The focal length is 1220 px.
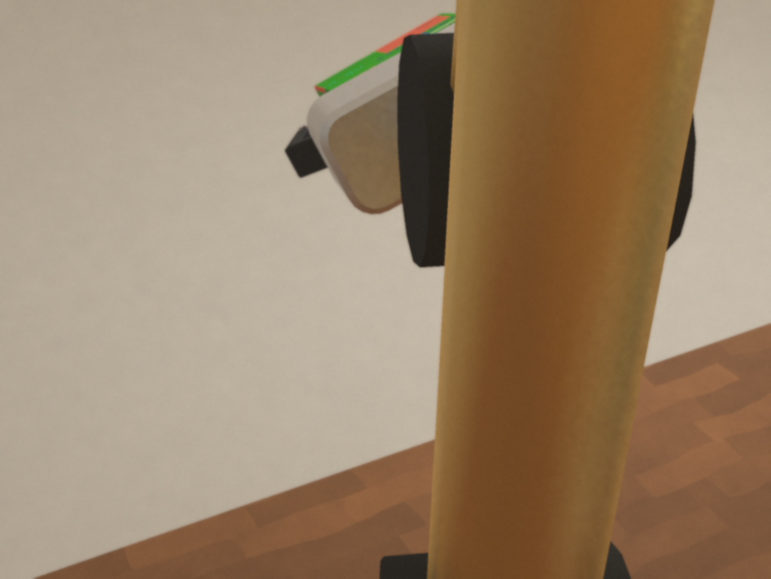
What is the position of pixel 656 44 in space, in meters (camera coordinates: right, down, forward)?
(0.067, -0.061, 0.303)

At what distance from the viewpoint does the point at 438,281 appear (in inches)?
83.75

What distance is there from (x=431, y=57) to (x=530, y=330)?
0.399 feet

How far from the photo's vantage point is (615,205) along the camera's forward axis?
0.330 m

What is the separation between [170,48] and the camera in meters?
2.999

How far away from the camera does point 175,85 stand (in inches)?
110.82

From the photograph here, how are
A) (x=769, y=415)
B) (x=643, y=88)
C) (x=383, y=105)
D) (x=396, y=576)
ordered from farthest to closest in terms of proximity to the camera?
(x=769, y=415) → (x=383, y=105) → (x=396, y=576) → (x=643, y=88)

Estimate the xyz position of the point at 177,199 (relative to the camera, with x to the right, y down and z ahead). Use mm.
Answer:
(-403, -174, 2366)

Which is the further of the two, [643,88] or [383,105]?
[383,105]

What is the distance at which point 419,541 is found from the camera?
2.405 feet

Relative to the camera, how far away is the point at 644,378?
2.852 ft

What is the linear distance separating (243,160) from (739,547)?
189.2 centimetres

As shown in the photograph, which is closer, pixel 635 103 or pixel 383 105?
pixel 635 103

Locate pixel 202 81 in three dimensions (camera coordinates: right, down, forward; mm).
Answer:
(-424, -483, 2837)

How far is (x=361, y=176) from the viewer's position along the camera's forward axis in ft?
1.875

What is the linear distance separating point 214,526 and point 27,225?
165.7cm

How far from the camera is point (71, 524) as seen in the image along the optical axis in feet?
5.333

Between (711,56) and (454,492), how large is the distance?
2743 millimetres

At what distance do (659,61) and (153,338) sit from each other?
173.9cm

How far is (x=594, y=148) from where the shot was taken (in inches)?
12.51

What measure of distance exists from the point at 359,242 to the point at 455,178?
74.11 inches

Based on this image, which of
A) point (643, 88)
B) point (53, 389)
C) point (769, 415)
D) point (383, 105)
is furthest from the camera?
point (53, 389)
